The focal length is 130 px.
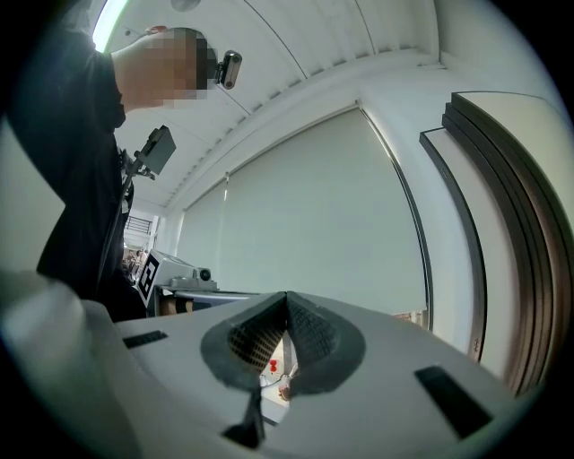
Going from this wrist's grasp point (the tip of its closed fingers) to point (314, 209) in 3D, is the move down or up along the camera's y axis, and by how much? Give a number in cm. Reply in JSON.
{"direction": "up", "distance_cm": 18.8}

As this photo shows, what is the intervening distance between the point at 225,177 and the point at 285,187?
3.643 feet

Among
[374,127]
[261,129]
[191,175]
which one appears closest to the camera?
[374,127]

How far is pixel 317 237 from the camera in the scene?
929 millimetres

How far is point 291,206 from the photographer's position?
1.095 m

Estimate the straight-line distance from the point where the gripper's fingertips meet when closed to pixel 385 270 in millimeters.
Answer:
822

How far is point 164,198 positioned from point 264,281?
134.27 inches

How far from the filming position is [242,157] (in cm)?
151.4

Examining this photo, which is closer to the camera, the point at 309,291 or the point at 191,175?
the point at 309,291

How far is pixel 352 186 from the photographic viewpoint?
2.827 feet

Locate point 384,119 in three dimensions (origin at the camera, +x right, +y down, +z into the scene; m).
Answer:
(0.634, -0.707, 0.633)

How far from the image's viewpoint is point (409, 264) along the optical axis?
599mm

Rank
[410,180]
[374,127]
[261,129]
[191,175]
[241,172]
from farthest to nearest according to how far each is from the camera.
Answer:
[191,175] → [241,172] → [261,129] → [374,127] → [410,180]

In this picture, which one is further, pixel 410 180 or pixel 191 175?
pixel 191 175

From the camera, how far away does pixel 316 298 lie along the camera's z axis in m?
0.090

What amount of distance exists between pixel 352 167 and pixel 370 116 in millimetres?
535

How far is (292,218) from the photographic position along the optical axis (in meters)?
1.065

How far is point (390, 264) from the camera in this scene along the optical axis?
65.5 cm

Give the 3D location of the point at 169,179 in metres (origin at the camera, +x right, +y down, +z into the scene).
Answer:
(-2.303, -0.934, 2.070)

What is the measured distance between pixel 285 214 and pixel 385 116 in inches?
39.60

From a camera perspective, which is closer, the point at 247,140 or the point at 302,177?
the point at 302,177

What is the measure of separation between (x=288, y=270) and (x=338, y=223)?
49.7 cm

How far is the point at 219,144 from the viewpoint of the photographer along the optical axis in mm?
1538

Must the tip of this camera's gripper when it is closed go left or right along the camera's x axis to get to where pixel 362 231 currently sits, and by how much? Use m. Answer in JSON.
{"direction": "right", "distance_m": 0.474}

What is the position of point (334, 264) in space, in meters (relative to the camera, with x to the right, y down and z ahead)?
(0.301, 0.235, 0.831)

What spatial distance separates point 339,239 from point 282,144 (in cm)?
112.6

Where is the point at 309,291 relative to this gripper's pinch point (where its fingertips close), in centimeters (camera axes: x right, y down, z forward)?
(16.2, 38.9, 76.8)
